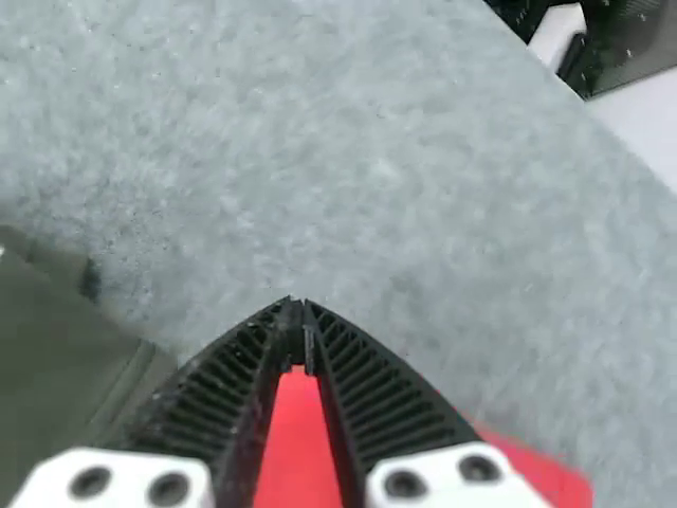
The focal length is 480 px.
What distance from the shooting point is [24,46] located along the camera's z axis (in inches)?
7.17

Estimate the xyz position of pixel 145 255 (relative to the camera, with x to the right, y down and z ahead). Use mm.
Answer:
(-75, 3, 193)

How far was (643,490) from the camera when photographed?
27.7 centimetres

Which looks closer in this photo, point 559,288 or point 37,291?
point 37,291

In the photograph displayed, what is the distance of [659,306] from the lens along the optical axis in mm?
287

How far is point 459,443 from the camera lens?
8.3 centimetres

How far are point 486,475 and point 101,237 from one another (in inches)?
6.48

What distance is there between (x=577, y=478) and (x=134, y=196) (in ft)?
0.773

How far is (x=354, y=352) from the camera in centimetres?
11.3

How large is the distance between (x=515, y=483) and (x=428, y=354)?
162mm

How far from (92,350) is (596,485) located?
0.267 meters

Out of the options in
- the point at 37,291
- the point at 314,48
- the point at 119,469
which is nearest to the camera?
the point at 119,469

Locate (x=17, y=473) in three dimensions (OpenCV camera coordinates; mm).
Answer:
(-113, 81, 171)

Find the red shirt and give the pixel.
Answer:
(292, 430)

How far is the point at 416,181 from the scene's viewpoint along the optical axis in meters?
0.235

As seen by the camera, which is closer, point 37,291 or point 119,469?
point 119,469

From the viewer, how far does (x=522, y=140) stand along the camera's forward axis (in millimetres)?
257

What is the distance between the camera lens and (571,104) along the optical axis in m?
0.270
